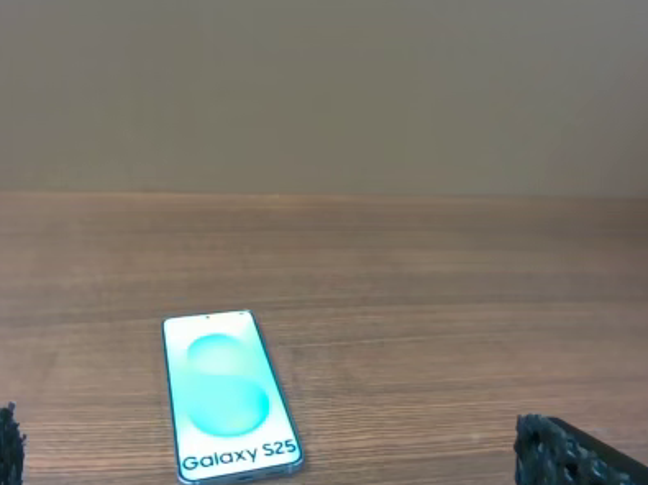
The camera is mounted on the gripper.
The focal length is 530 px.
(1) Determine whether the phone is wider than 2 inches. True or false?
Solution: True.
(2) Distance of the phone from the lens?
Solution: 11.9 inches.
